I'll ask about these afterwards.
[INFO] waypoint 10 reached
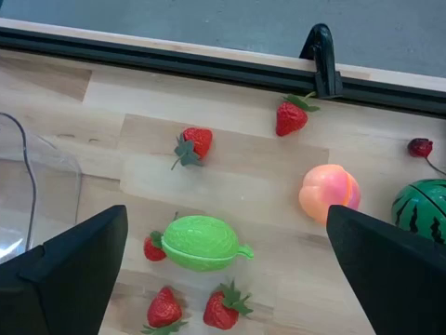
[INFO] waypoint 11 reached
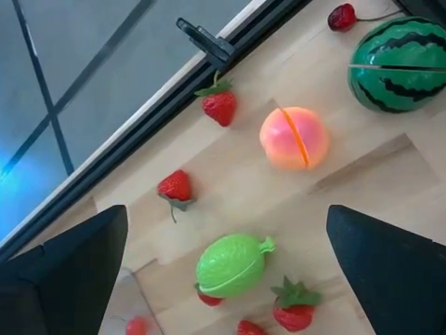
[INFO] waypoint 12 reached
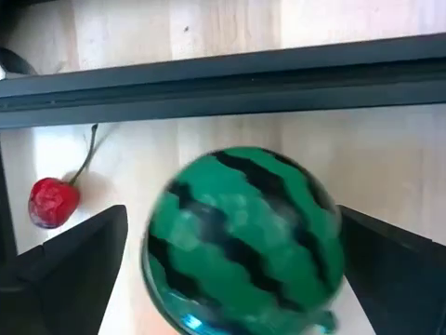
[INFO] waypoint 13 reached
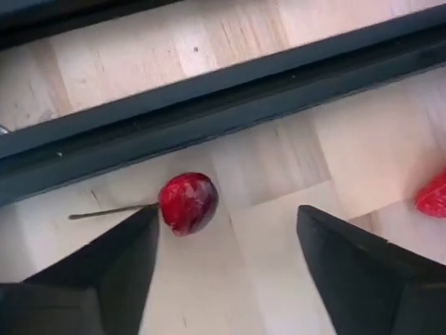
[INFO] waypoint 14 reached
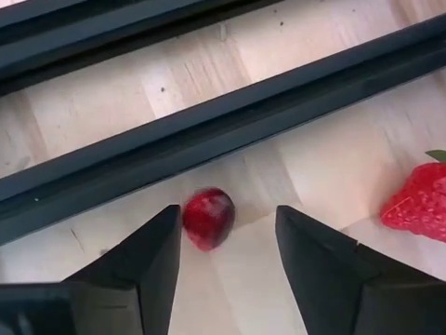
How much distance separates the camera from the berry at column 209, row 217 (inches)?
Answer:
4.4 inches.
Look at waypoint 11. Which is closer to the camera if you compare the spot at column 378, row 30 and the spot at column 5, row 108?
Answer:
The spot at column 378, row 30.
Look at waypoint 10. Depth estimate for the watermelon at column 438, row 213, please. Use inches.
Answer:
9.6 inches.
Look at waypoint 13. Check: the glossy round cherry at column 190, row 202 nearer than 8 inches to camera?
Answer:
Yes.
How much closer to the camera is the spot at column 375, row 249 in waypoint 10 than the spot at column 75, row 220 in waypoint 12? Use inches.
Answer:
2.5 inches.
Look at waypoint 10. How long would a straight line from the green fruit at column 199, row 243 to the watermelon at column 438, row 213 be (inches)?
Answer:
7.6 inches.
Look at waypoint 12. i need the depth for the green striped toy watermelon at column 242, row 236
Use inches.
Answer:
2.9 inches.
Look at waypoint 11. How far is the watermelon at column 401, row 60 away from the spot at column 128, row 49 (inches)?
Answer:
64.9 inches.
